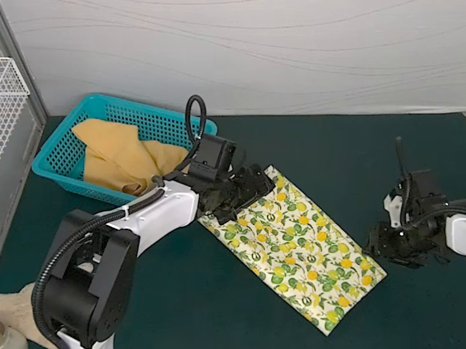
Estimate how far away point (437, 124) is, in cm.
125.4
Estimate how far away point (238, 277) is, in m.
0.941
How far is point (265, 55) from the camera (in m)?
1.128
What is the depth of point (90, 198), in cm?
105.3
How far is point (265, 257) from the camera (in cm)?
94.3
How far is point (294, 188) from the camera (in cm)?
108.4
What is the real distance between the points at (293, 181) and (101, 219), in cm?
62.4
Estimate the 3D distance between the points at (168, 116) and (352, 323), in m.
0.619
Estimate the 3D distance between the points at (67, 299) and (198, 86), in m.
0.742
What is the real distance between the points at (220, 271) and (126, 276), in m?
0.522
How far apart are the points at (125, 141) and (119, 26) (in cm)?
26.7
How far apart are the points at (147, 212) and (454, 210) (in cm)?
44.0
